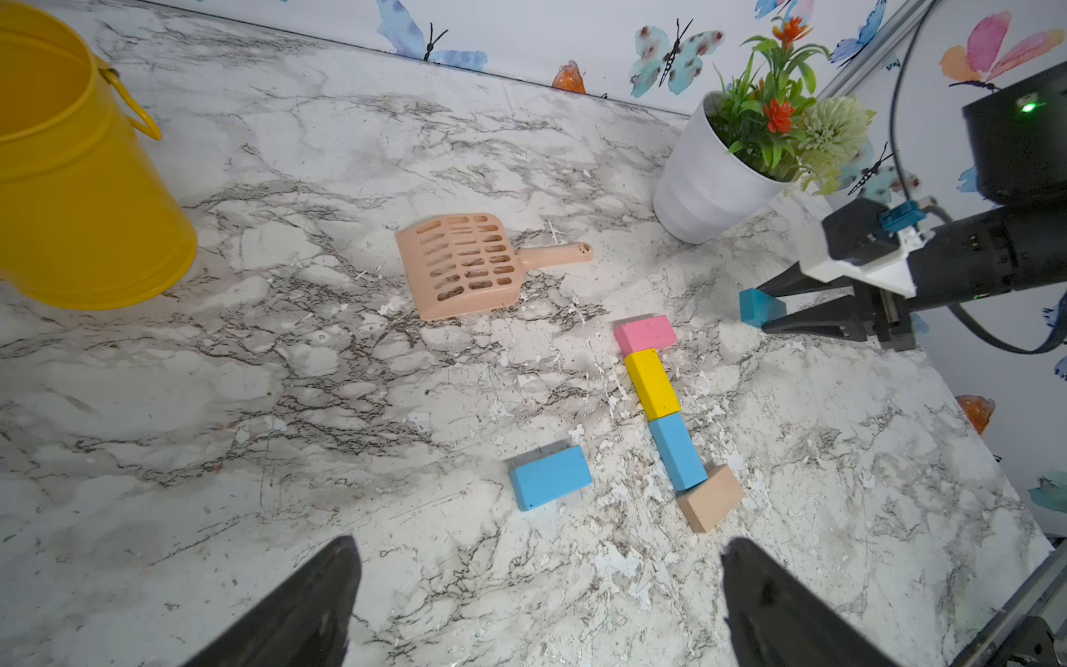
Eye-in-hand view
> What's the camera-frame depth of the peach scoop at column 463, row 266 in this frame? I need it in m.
Roughly 0.315 meters.
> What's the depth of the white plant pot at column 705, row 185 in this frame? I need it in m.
Roughly 0.405 meters.
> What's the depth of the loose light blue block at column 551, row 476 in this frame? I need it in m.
Roughly 0.278 meters.
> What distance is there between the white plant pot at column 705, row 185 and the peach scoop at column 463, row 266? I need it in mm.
Roughly 278 millimeters.
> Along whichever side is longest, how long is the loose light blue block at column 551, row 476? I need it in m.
Roughly 0.060 meters.
